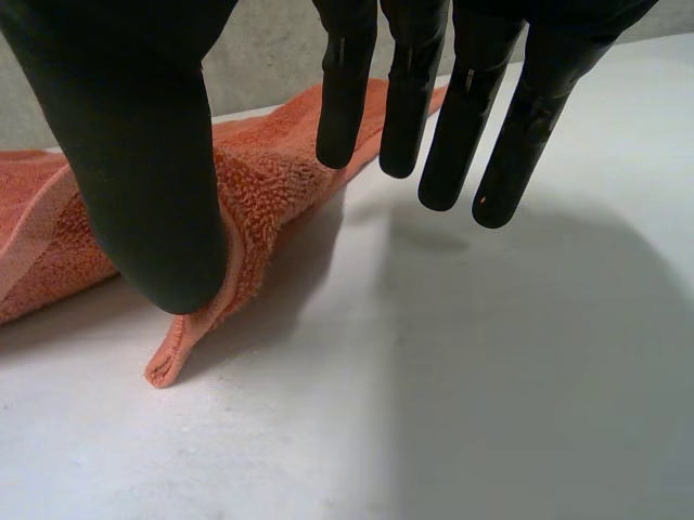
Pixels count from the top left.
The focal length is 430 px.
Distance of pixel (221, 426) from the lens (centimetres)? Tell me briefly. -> The depth of pixel (221, 426) is 10 centimetres.
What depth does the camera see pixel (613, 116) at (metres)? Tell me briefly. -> Pixel (613, 116) has a depth from the camera of 0.25 metres.
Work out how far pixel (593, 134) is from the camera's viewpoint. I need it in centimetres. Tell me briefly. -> The range from the camera to pixel (593, 134) is 23 centimetres.
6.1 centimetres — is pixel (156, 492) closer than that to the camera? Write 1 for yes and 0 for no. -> 0
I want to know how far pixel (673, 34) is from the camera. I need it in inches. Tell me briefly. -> Along the camera's viewing axis, pixel (673, 34) is 21 inches out.
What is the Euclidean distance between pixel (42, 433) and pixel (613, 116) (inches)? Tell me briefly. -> Taking depth into account, pixel (42, 433) and pixel (613, 116) are 12 inches apart.
